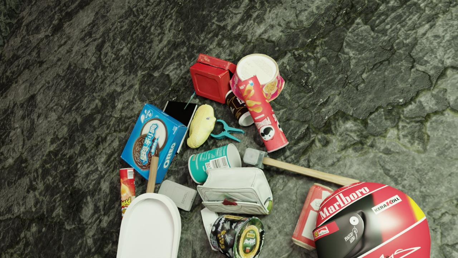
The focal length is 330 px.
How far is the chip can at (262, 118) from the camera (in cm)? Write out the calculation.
Edges: (245, 79), (280, 149)
Actual span across the line of sight ≈ 23.7 cm
Apparent span = √((280 - 245)² + (149 - 79)²) = 78 px
Distance = focal length · actual span / apparent span = 330 · 23.7 / 78 = 100.3 cm
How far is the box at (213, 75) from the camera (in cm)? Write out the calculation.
Edges: (189, 70), (229, 83)
Actual span across the line of sight ≈ 15.4 cm
Apparent span = √((229 - 189)² + (83 - 70)²) = 42 px
Distance = focal length · actual span / apparent span = 330 · 15.4 / 42 = 121.0 cm
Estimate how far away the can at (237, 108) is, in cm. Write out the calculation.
Edges: (228, 91), (249, 125)
Actual span across the line of sight ≈ 13.8 cm
Apparent span = √((249 - 228)² + (125 - 91)²) = 40 px
Distance = focal length · actual span / apparent span = 330 · 13.8 / 40 = 113.8 cm
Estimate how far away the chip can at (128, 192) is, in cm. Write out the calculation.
Edges: (120, 168), (122, 216)
Actual span across the line of sight ≈ 17.2 cm
Apparent span = √((122 - 120)² + (216 - 168)²) = 48 px
Distance = focal length · actual span / apparent span = 330 · 17.2 / 48 = 118.2 cm
